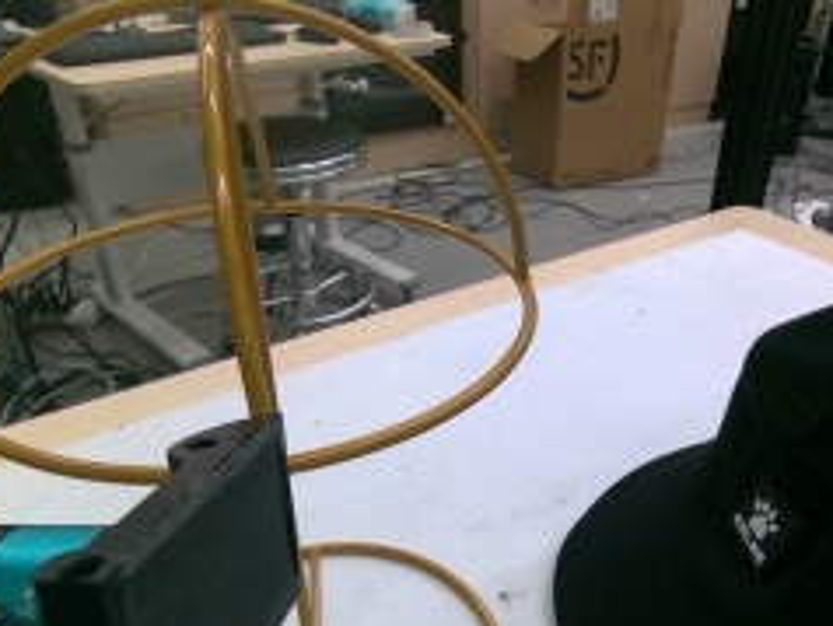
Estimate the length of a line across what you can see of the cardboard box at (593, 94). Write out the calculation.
Real span ~ 56.7 cm
Edges: (516, 94), (666, 94)
Apparent span = 666 - 516 = 150 px
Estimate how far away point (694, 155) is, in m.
3.273
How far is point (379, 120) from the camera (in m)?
2.658
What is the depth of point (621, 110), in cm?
274.2
